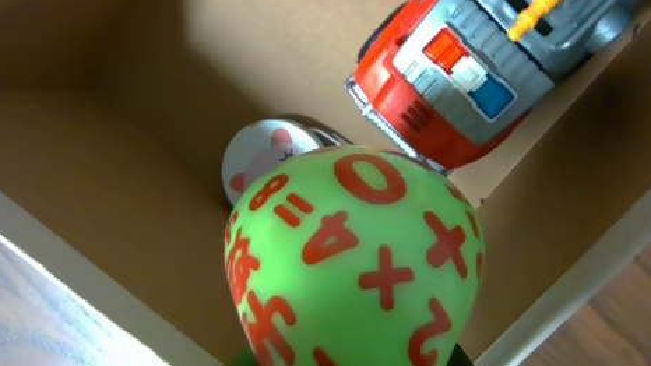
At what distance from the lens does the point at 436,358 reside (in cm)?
7.0

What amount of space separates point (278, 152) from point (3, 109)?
0.099 m

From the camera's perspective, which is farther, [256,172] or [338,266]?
[256,172]

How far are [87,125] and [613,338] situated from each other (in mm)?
256

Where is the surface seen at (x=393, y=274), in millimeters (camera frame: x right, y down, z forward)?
(11, 14, 70)

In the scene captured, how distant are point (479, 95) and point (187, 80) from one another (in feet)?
0.461

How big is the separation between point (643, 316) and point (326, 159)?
0.654ft

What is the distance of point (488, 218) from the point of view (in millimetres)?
180

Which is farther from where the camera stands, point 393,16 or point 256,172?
point 256,172

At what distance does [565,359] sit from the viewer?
0.213 metres

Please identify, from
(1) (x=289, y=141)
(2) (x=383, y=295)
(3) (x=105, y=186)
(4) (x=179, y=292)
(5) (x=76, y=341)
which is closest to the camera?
(2) (x=383, y=295)

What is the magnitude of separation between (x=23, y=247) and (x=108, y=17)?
117 millimetres

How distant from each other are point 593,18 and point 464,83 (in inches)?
1.40

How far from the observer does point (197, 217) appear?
191 mm

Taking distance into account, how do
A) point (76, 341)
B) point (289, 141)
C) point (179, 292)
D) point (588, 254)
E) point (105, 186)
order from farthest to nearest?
point (76, 341) > point (289, 141) > point (105, 186) > point (179, 292) > point (588, 254)

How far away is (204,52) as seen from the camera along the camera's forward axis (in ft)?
0.678

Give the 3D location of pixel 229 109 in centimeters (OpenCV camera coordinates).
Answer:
(-4.4, -3.4, 21.0)

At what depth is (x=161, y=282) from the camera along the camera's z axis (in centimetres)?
14.4

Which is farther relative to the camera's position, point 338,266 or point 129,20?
point 129,20

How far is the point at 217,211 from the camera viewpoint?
0.675ft

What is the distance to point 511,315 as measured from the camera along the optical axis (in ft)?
0.379

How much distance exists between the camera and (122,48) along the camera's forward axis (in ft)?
0.696

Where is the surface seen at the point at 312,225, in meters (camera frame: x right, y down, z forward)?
(-0.002, 0.007, 0.074)
